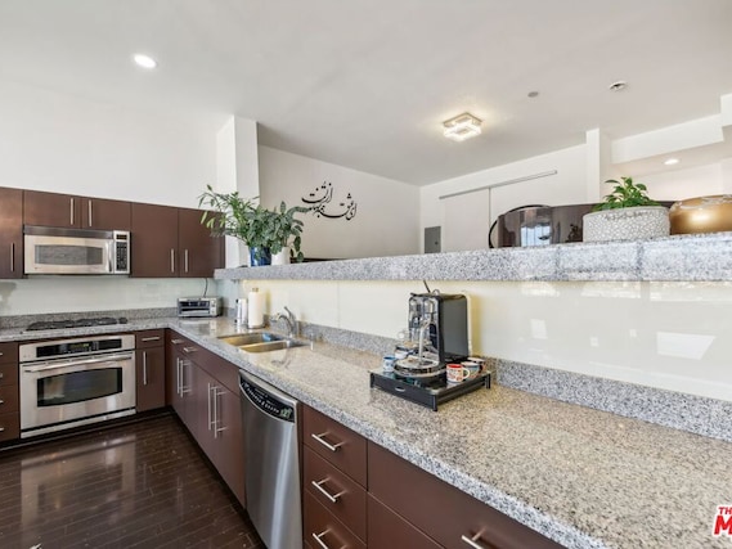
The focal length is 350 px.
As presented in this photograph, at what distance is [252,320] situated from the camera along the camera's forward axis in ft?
8.82

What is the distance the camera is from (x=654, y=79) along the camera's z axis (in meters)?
2.86

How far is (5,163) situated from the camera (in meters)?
2.84

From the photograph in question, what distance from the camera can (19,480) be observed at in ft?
7.07

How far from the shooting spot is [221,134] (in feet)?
12.4

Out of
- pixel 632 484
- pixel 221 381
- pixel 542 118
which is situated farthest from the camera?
pixel 542 118

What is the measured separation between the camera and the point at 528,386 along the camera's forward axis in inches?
46.0

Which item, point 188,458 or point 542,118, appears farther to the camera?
point 542,118

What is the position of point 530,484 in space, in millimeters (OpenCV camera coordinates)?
(311, 397, 668)

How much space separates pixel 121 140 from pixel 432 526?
3.99 metres

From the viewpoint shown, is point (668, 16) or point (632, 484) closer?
point (632, 484)

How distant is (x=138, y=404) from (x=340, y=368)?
2452 millimetres

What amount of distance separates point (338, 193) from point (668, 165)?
13.1 feet

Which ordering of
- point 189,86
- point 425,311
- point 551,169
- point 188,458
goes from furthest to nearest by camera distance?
point 551,169 → point 189,86 → point 188,458 → point 425,311

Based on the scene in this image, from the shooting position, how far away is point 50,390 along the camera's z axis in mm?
2637

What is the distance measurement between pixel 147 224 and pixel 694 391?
3776mm

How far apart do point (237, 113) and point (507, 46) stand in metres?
2.45

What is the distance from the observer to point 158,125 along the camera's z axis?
11.5 ft

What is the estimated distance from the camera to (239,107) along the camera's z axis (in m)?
3.30

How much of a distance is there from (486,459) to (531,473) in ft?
0.29

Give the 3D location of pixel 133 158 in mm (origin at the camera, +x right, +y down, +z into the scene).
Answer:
(-2250, -1118, 3365)

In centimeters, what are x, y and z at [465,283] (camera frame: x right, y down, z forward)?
(39, 4, 138)
